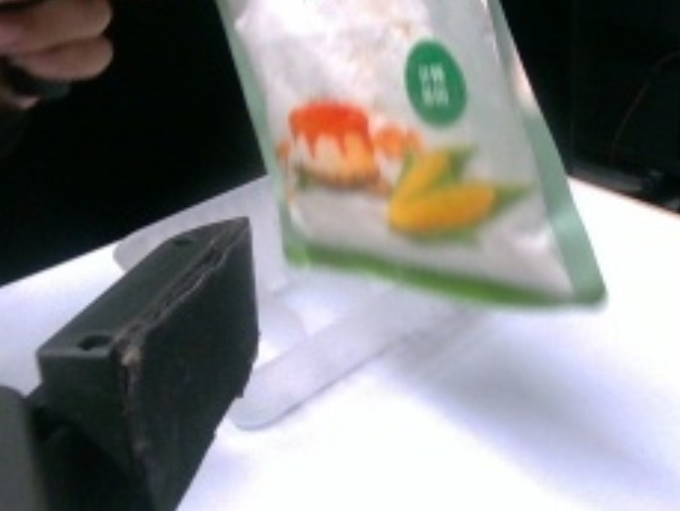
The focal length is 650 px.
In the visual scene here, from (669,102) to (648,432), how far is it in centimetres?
146.6

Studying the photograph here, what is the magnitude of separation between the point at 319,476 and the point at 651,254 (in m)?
0.306

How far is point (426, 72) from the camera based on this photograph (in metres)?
0.208

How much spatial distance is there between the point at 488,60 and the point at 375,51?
43 mm

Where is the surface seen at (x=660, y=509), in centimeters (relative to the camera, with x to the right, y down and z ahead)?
(16.2, 12.9, 31.0)

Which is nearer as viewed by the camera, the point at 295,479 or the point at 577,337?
the point at 295,479

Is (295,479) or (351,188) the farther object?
(295,479)

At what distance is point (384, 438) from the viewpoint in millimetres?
389

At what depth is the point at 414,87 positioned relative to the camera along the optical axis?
21.4 centimetres

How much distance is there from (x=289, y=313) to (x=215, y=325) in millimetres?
418

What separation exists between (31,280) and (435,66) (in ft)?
1.733

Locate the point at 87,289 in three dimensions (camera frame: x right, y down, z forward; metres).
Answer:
(-0.214, 0.028, 0.600)

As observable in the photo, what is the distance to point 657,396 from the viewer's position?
369 millimetres

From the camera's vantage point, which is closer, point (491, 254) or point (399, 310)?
point (491, 254)

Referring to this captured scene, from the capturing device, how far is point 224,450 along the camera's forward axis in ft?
1.345

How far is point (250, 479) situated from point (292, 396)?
0.177 feet

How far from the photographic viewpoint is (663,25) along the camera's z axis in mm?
1466

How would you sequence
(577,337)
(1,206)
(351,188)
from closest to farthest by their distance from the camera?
(351,188)
(577,337)
(1,206)

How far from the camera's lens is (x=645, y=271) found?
467 millimetres

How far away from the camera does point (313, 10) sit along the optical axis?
225 millimetres

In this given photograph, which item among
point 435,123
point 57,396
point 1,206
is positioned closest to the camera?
point 57,396

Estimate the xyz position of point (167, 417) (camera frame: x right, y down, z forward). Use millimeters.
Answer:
(-18, 17, 74)

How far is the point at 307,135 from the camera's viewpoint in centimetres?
25.7
